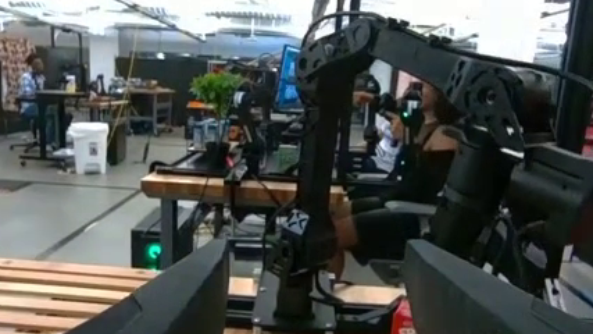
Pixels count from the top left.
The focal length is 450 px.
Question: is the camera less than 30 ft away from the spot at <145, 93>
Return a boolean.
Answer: True

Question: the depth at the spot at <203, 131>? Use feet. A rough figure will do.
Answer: 7 ft.

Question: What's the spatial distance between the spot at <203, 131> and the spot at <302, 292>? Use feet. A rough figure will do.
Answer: 5 ft.

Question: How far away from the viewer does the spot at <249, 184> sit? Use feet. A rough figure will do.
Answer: 6 ft.

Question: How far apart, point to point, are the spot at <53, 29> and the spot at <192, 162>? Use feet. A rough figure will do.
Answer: 14 ft.

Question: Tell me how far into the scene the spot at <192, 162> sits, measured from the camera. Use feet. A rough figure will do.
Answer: 7 ft.

